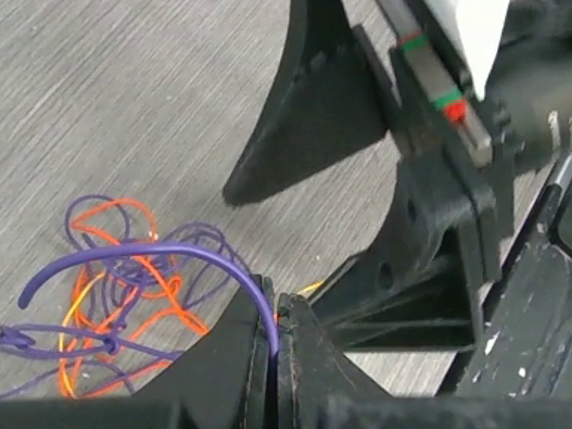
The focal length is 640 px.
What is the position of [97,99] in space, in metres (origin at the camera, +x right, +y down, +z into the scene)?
(-0.105, -0.064, 0.360)

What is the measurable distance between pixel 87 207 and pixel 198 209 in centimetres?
6.1

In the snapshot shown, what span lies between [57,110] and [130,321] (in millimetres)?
121

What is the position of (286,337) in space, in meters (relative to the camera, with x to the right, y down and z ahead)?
(0.000, 0.020, 0.105)

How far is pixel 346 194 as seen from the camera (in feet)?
1.31

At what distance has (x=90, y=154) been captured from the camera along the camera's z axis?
35.1cm

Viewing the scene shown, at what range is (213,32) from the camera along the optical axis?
395 mm

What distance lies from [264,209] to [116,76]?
0.11 metres

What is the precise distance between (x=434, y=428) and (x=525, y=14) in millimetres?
193

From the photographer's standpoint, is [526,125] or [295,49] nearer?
[526,125]

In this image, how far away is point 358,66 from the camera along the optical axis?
0.821ft

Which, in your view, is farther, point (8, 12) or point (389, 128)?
point (8, 12)

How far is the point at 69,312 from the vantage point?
0.33 m

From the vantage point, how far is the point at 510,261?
432mm

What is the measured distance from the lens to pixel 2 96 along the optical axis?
34.2 cm

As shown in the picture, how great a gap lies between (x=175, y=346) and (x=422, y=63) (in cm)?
21.9

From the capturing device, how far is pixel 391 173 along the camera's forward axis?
0.42 m

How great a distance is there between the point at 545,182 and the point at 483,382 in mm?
154

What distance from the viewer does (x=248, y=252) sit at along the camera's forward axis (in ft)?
1.21

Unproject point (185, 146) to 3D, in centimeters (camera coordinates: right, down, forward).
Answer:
(-5.8, -3.9, 37.1)

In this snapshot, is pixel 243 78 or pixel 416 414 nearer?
pixel 416 414

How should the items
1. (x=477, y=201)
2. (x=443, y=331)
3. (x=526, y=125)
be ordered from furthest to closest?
(x=443, y=331)
(x=526, y=125)
(x=477, y=201)

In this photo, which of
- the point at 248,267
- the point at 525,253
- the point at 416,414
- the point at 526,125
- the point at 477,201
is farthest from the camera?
the point at 525,253
